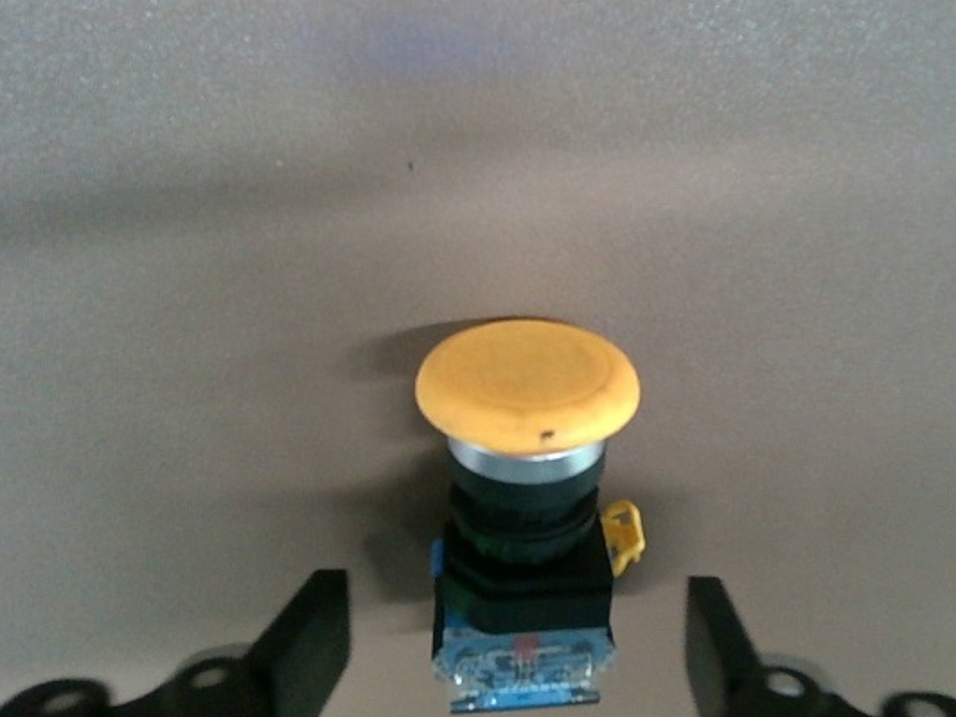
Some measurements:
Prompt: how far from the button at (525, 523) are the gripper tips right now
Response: Roughly 5.0 centimetres.

